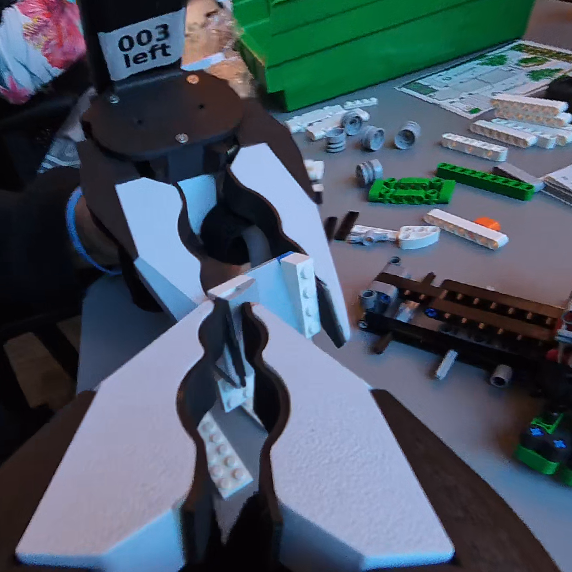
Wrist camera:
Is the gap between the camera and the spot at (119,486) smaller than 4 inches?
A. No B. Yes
B
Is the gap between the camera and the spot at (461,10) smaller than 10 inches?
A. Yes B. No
B
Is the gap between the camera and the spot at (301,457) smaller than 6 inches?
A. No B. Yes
B
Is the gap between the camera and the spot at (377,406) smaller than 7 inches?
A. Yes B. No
A
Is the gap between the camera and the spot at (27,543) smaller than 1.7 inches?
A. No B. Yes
A
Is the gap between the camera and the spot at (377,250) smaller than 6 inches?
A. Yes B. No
B
